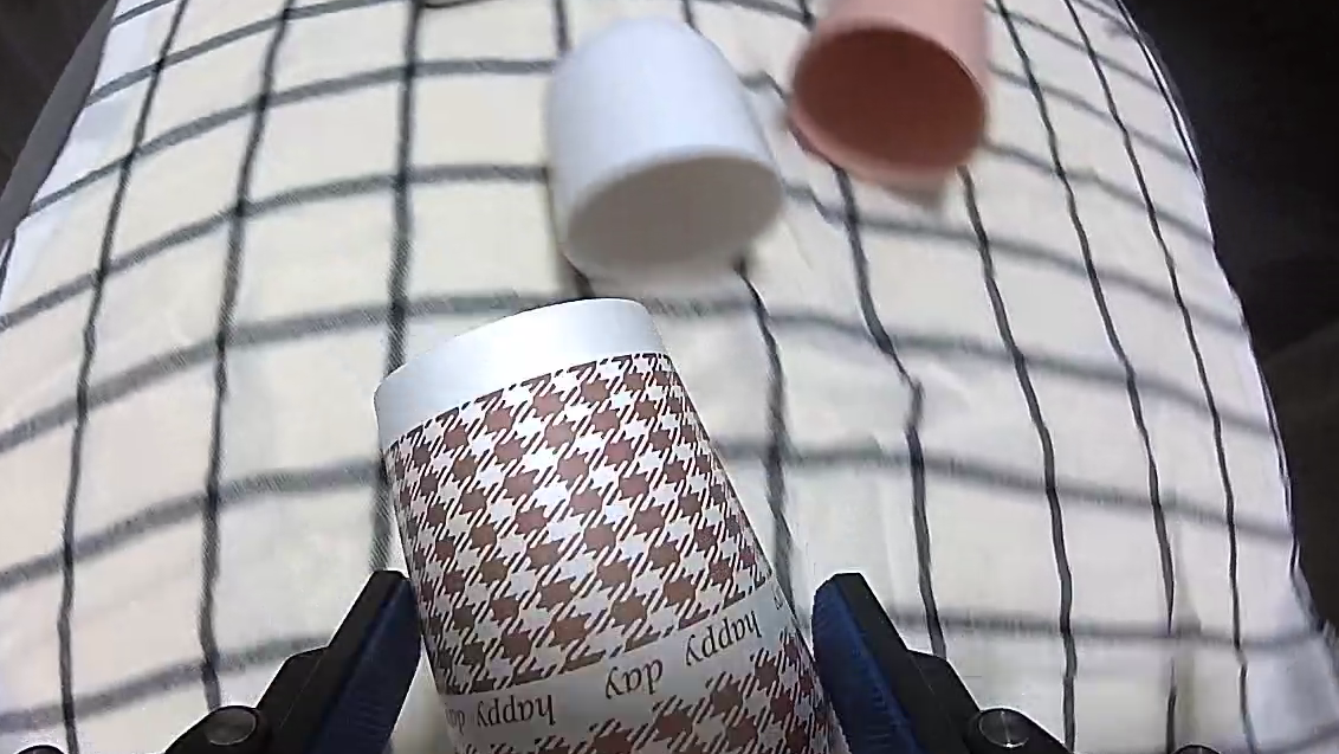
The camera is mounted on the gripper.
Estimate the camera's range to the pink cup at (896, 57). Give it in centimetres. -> 24.1
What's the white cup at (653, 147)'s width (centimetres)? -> 6.4
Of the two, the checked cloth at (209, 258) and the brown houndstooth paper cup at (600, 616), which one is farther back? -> checked cloth
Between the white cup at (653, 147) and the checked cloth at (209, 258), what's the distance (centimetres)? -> 16.2
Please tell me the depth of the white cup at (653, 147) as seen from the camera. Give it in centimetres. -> 18.1
